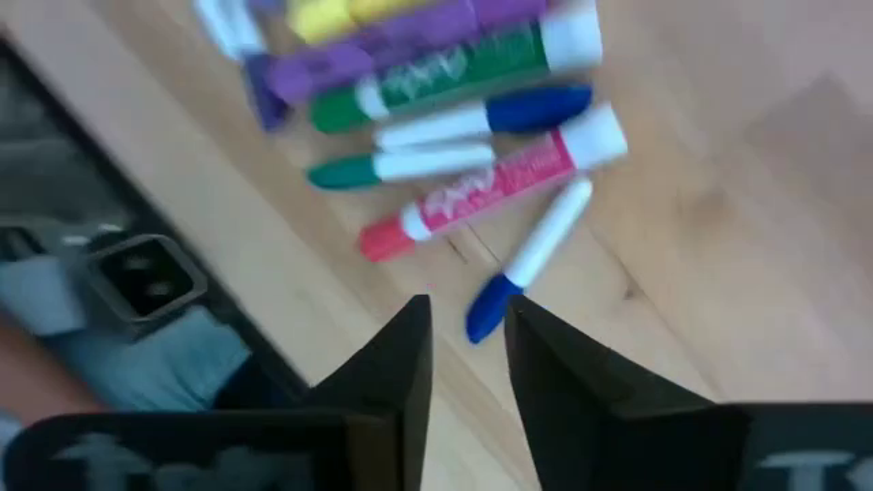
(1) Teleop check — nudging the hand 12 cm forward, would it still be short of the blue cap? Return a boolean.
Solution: false
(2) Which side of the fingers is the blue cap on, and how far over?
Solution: right 1.5 cm
